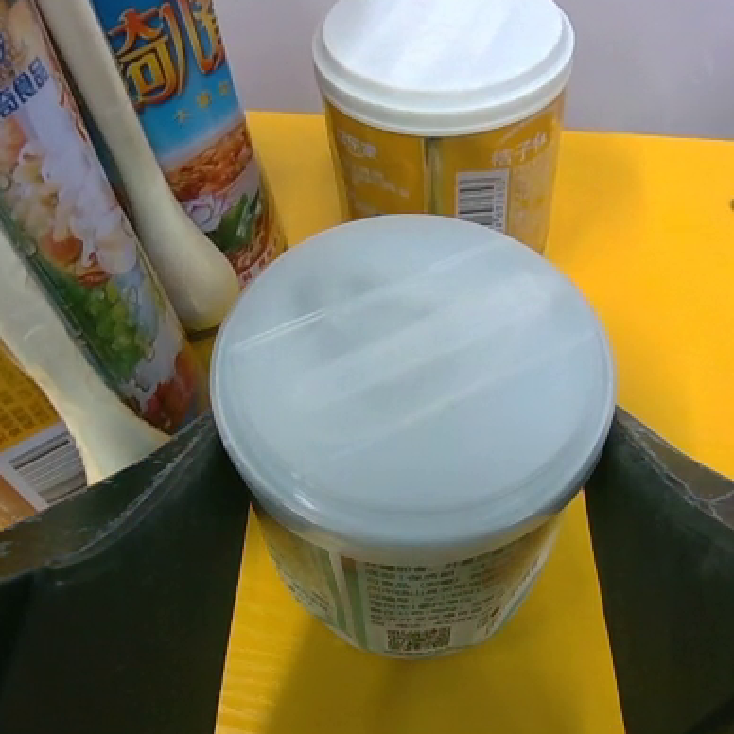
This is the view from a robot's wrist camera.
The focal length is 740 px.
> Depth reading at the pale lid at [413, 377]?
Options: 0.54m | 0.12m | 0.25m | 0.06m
0.12m
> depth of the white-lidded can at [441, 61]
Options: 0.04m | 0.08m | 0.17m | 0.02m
0.17m
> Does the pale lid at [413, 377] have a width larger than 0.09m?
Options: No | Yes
No
